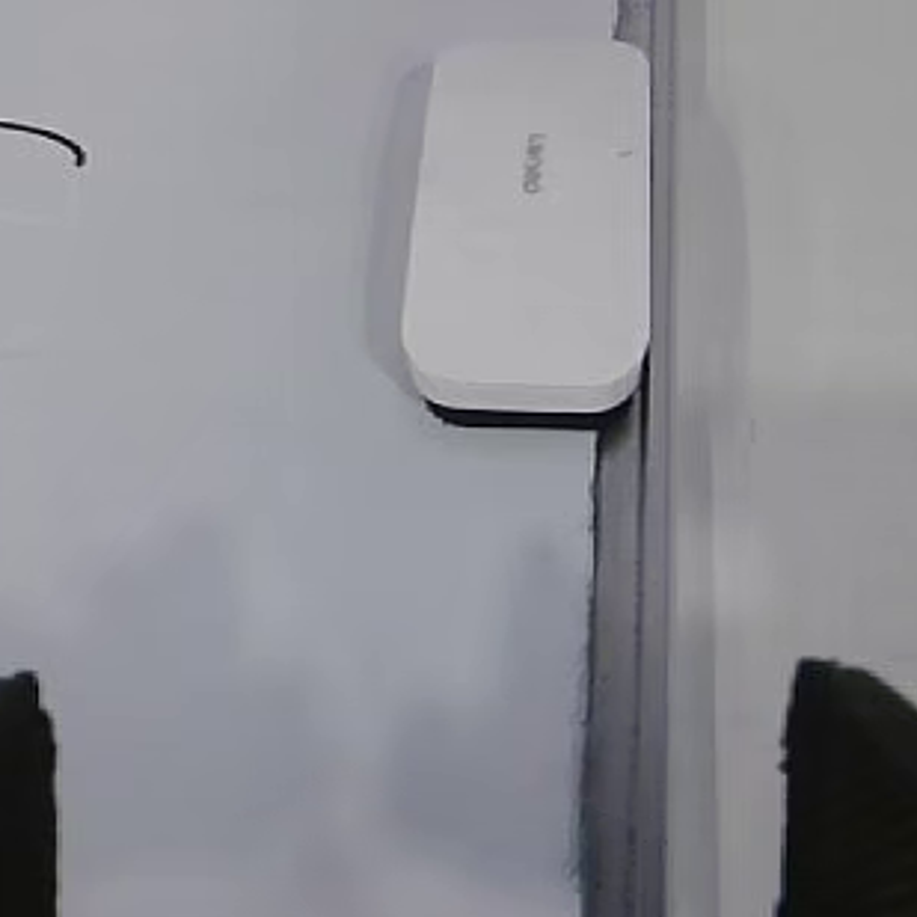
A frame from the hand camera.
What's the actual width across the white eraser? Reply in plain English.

About 6.4cm, judging by the image.

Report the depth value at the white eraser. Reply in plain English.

Estimated at 38.2cm.

